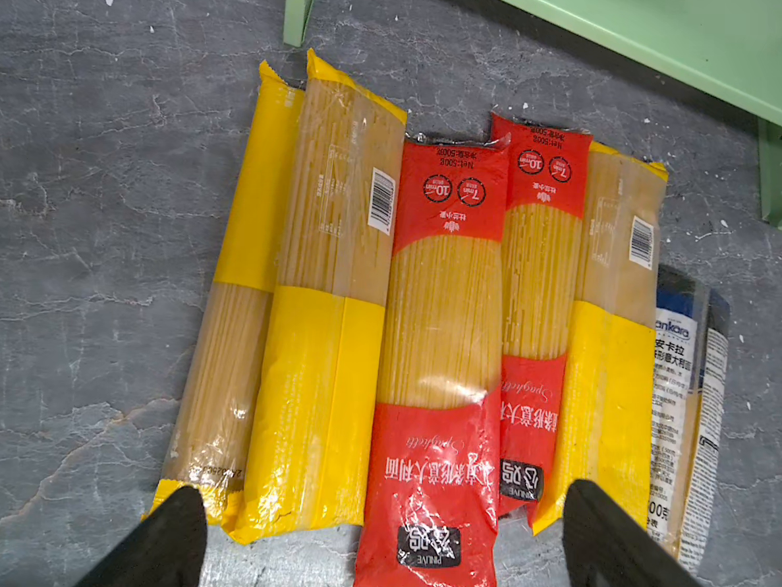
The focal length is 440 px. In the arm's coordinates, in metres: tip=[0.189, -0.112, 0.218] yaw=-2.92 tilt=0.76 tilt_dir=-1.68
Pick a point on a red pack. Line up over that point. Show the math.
Red pack: at (429, 534)
Spot straight below the gripper: (303, 438)
Offset right in the picture ≈ 0.078 m
Offset up in the picture ≈ -0.054 m
Picture right, in the arm's axes = (cos(yaw), sin(yaw)) = (cos(-2.92), sin(-2.92)) = (-0.976, -0.220)
Picture up, in the arm's axes = (-sin(yaw), cos(yaw)) = (0.220, -0.976)
Move = offset right × picture right + offset up × picture up = 0.078 × (-0.976, -0.220) + (-0.054) × (0.220, -0.976) = (-0.088, 0.036) m
Target = tip + move = (0.189, -0.112) + (-0.088, 0.036) = (0.101, -0.076) m
Distance to move = √((-0.088)² + 0.036²) = 0.095 m
Lined up before the move (within 0.02 m)? 0.095 ≥ 0.02, so no
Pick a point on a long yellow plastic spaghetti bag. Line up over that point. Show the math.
Long yellow plastic spaghetti bag: at (315, 402)
Spot straight below the gripper: (303, 438)
Offset right in the picture ≈ 0.007 m
Offset up in the picture ≈ 0.017 m
Picture right, in the arm's axes = (cos(yaw), sin(yaw)) = (cos(-2.92), sin(-2.92)) = (-0.976, -0.220)
Picture up, in the arm's axes = (-sin(yaw), cos(yaw)) = (0.220, -0.976)
Move = offset right × picture right + offset up × picture up = 0.007 × (-0.976, -0.220) + 0.017 × (0.220, -0.976) = (-0.003, -0.018) m
Target = tip + move = (0.189, -0.112) + (-0.003, -0.018) = (0.186, -0.130) m
Distance to move = √((-0.003)² + (-0.018)²) = 0.018 m
Lined up before the move (within 0.02 m)? 0.018 < 0.02, so yes
